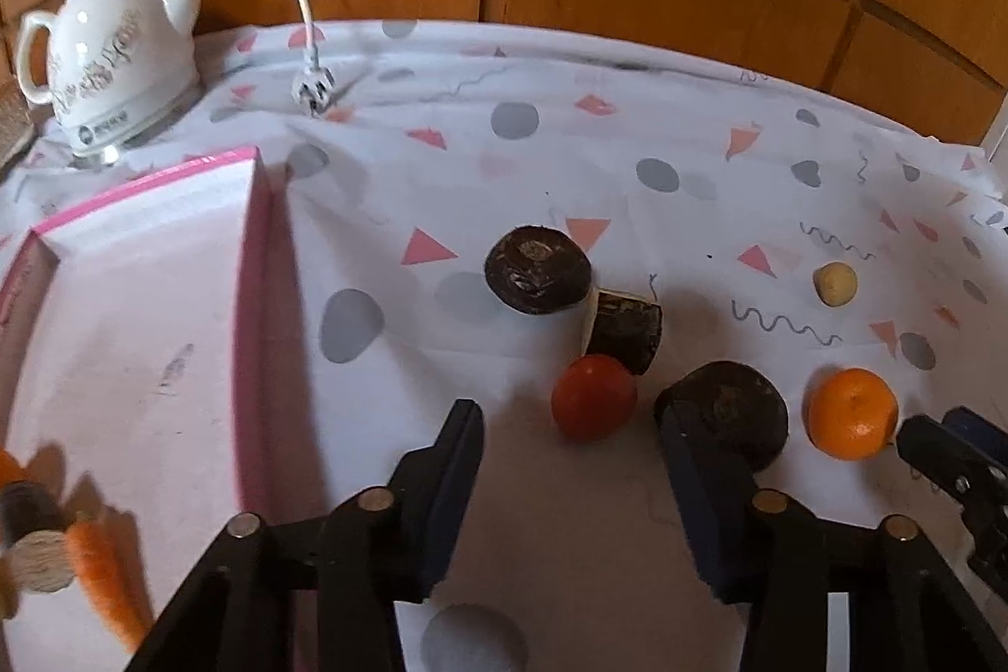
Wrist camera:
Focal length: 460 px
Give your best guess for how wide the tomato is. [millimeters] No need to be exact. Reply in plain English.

I'd estimate 32 millimeters.

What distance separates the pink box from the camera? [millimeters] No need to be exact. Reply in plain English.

About 136 millimeters.

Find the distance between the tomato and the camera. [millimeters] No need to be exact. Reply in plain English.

I'd estimate 152 millimeters.

